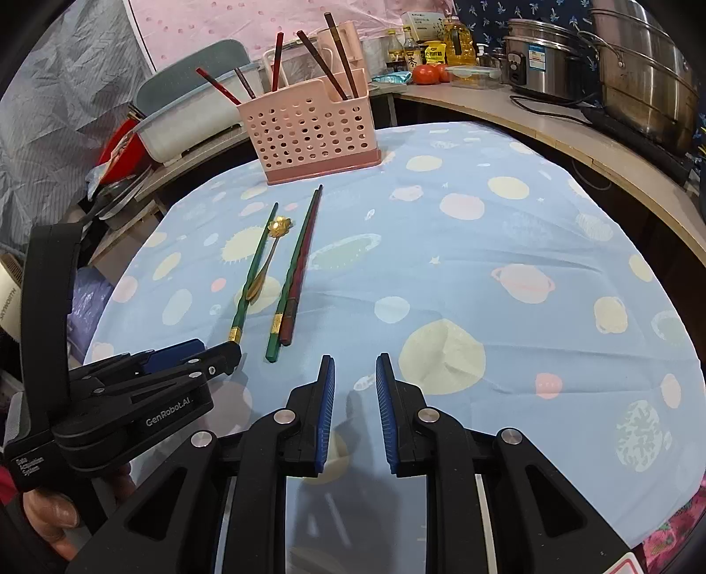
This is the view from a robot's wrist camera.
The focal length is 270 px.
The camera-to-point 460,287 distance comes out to 19 centimeters.
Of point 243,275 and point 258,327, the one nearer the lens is point 258,327.
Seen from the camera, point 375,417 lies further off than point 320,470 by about 8 centimeters.
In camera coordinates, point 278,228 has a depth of 28 centimeters.
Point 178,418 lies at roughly 10 centimeters from the camera.
